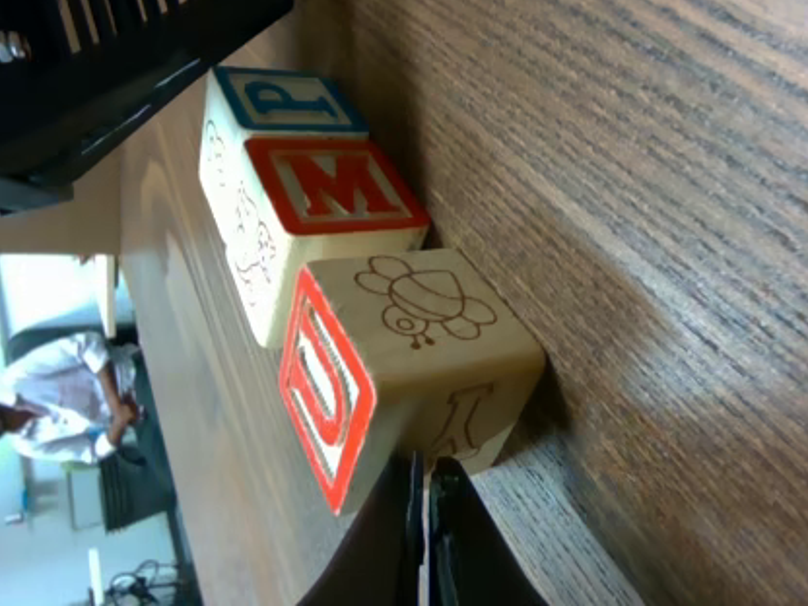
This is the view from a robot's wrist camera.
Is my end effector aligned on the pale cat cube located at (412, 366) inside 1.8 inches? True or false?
true
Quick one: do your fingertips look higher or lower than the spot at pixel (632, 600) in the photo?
higher
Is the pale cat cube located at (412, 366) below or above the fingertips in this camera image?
above
